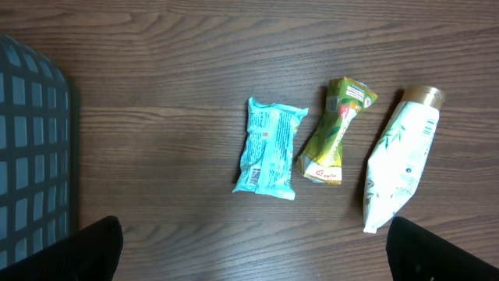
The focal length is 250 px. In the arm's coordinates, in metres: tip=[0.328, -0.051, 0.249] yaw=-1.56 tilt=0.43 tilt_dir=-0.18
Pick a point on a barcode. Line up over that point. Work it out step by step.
Barcode: at (255, 172)
Spot straight below the gripper: (233, 159)
Gap right in the picture ≈ 0.028 m
Gap up in the picture ≈ -0.014 m
Picture right, in the arm's axes = (cos(yaw), sin(yaw)) = (cos(-1.56), sin(-1.56)) = (0.011, -1.000)
Picture up, in the arm's axes = (-sin(yaw), cos(yaw)) = (1.000, 0.011)
Move = gap right * picture right + gap up * picture up = 0.028 * (0.011, -1.000) + (-0.014) * (1.000, 0.011) = (-0.014, -0.028) m
Goal = tip + move = (0.328, -0.051) + (-0.014, -0.028) = (0.314, -0.079) m
Distance to move = sqrt((-0.014)^2 + (-0.028)^2) = 0.031 m
Lined up to begin with (within 0.02 m)? 0.031 >= 0.02, so no
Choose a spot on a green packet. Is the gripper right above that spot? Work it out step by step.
Green packet: at (351, 97)
Spot straight below the gripper: (233, 159)
Gap right in the picture ≈ 0.135 m
Gap up in the picture ≈ 0.080 m
Picture right, in the arm's axes = (cos(yaw), sin(yaw)) = (cos(-1.56), sin(-1.56)) = (0.011, -1.000)
Picture up, in the arm's axes = (-sin(yaw), cos(yaw)) = (1.000, 0.011)
Move = gap right * picture right + gap up * picture up = 0.135 * (0.011, -1.000) + 0.080 * (1.000, 0.011) = (0.081, -0.134) m
Goal = tip + move = (0.328, -0.051) + (0.081, -0.134) = (0.409, -0.185) m
Distance to move = sqrt(0.081^2 + (-0.134)^2) = 0.157 m
Lined up (within 0.02 m)? 0.157 >= 0.02, so no
